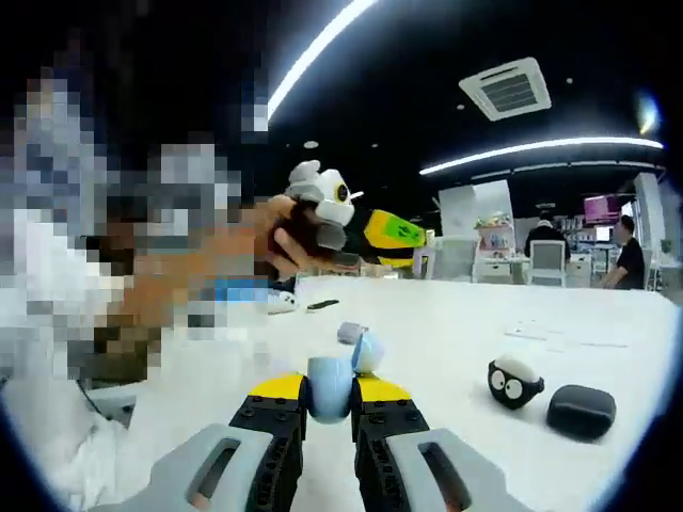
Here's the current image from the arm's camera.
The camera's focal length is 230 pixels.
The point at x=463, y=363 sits 268 millimetres from the camera.
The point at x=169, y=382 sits 234 millimetres from the camera.
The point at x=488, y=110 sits 1555 millimetres from the camera.
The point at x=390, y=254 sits 206 millimetres from the camera.
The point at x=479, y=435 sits 127 millimetres from the camera.
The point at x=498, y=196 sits 2953 millimetres from the camera.
